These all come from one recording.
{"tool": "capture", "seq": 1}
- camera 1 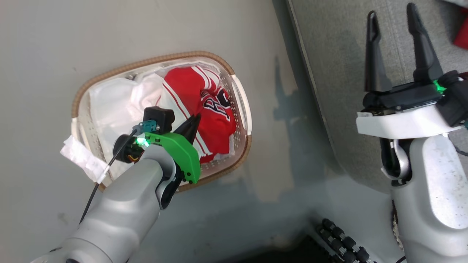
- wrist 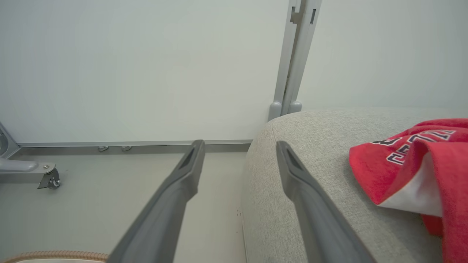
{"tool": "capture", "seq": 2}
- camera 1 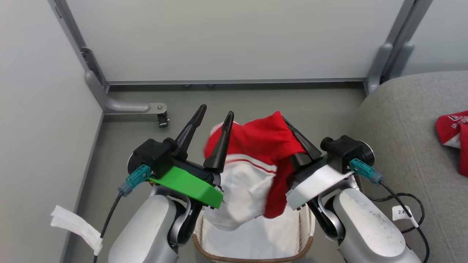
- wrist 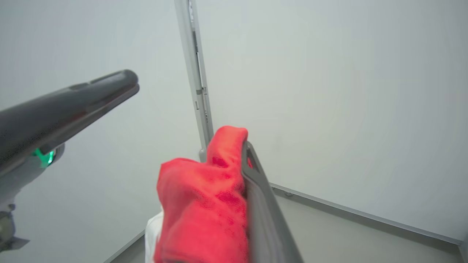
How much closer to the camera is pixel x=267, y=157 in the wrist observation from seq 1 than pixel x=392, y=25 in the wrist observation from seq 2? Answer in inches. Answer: 6.2
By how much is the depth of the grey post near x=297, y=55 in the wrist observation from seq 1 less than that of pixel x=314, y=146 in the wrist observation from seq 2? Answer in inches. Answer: 5.5
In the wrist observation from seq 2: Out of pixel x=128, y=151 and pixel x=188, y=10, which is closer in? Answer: pixel x=128, y=151
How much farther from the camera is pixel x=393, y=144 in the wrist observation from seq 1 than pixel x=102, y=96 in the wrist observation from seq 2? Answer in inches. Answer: 2.3
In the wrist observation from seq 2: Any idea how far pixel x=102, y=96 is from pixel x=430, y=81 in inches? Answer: 27.3
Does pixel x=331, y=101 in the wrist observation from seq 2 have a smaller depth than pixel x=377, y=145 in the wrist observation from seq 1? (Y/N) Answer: N
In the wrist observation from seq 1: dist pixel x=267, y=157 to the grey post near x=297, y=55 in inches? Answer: 16.5
